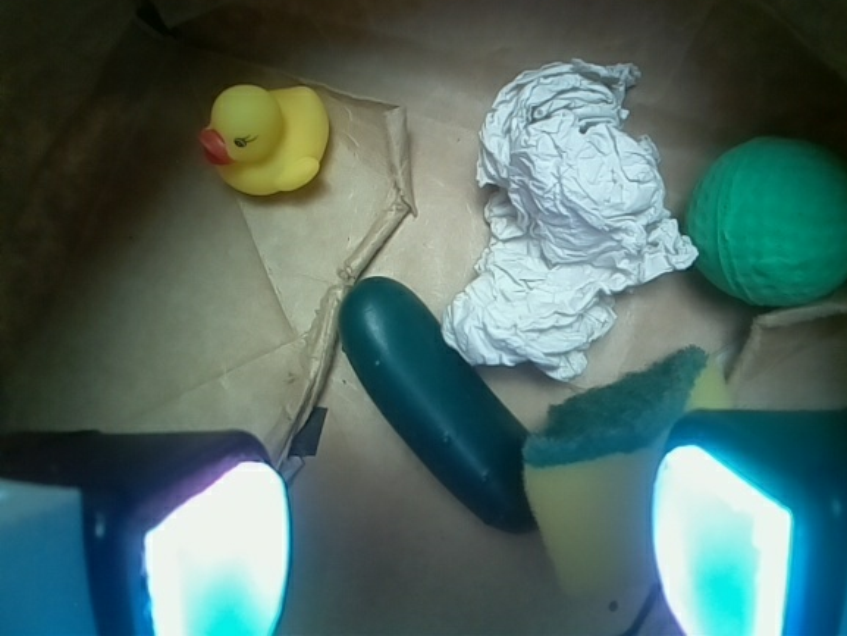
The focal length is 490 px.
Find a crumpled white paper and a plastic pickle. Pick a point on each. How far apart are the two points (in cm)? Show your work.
Crumpled white paper: at (564, 219), depth ≈ 10.7 cm
Plastic pickle: at (439, 397), depth ≈ 11.6 cm
Difference in the image plane ≈ 5.0 cm
Depth difference = 11.6 - 10.7 = 0.9 cm
Total distance = √(difference in the image plane² + depth difference²) = √(5.0² + 0.9²) = 5.1 cm
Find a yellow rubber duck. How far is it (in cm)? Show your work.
Position in the image: (269, 141)
Edges: (200, 140), (328, 140)
Apparent size = 328 - 200 = 128 px
Real size ≈ 3.3 cm
Distance = focal length · real size / apparent size = 490 · 3.3 / 128 = 12.6 cm
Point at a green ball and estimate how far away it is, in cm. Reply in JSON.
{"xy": [778, 222], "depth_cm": 10.1}
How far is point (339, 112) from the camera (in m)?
0.144
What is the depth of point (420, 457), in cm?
12.0
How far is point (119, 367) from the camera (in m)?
0.137
